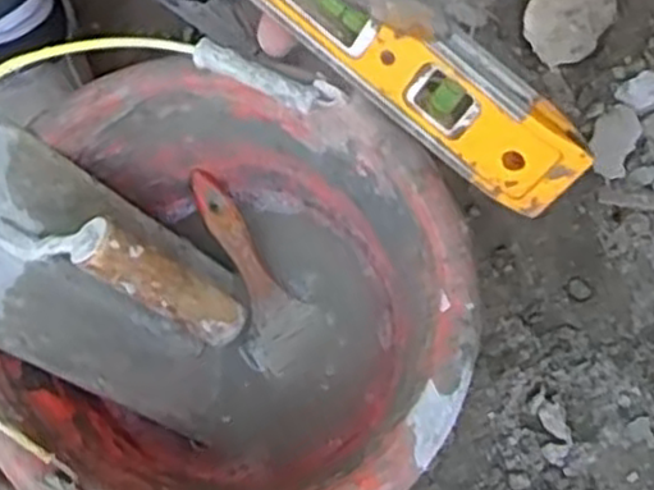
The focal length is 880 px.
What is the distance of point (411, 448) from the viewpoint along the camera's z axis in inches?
18.30

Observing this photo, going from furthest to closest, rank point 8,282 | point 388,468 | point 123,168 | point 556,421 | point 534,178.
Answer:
point 556,421 > point 123,168 > point 8,282 > point 388,468 > point 534,178

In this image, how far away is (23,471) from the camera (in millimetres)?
471

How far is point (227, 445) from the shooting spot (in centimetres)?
60.8

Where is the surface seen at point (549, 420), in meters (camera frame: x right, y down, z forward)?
(0.169, 0.133, 0.663)

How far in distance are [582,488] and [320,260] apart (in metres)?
0.261

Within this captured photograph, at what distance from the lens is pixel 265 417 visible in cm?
61.4

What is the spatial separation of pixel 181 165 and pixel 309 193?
0.091 m

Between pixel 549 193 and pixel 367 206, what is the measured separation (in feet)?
0.797

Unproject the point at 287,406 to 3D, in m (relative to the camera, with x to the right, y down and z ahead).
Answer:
(-0.027, 0.112, 0.614)

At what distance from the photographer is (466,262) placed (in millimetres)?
495

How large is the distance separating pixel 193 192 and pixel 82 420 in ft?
0.554

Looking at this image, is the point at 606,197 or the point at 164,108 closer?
the point at 164,108

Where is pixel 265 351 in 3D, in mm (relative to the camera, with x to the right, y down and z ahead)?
(-43, 74, 619)

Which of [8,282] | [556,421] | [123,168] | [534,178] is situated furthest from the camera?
[556,421]

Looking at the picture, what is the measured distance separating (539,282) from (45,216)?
0.368 metres

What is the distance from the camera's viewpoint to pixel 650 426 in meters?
0.663

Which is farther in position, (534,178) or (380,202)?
(380,202)

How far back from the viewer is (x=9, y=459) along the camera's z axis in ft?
1.561

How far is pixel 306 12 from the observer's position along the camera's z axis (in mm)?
341

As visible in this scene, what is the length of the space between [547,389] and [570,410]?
0.023 metres

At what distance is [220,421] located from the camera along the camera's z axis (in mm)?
612
